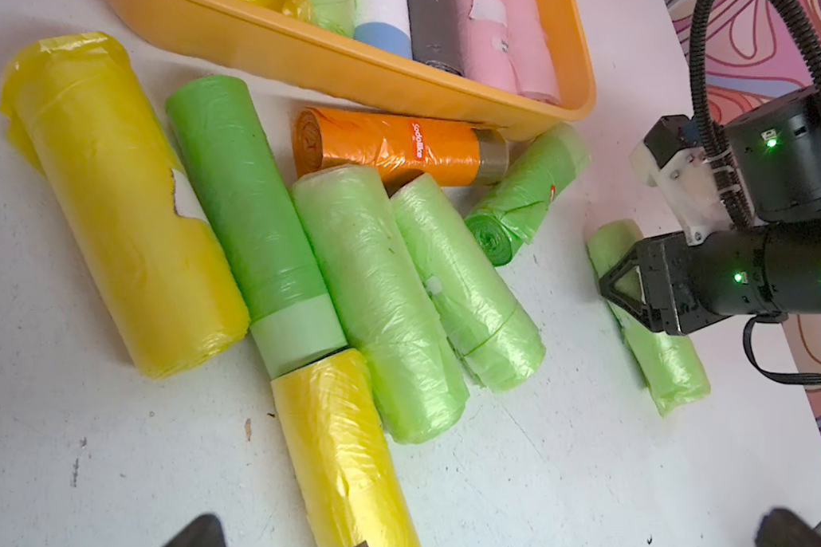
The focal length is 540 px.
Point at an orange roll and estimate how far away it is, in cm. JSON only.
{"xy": [459, 153], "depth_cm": 36.5}
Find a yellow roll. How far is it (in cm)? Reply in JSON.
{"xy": [87, 129], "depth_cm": 22.5}
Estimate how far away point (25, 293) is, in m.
0.228
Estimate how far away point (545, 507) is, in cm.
36.1
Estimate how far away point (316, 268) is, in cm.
27.9
